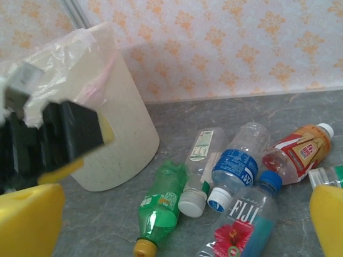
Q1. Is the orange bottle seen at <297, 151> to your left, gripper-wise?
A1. No.

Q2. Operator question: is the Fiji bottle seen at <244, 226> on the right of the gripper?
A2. Yes.

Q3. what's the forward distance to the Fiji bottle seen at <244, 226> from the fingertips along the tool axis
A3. Roughly 12.7 centimetres.

